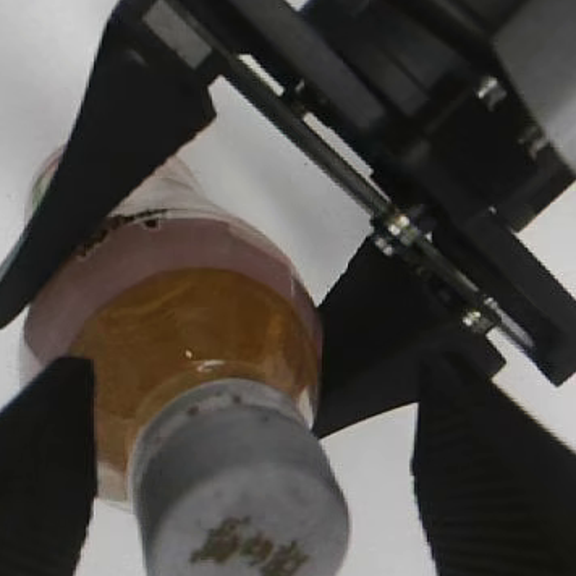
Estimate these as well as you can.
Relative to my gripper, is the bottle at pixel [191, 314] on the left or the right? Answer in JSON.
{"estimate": "left"}

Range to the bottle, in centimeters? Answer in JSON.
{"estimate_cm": 14.2}

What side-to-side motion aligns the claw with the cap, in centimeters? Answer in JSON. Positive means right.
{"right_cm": -0.3}

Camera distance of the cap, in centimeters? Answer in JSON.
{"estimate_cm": 10.7}

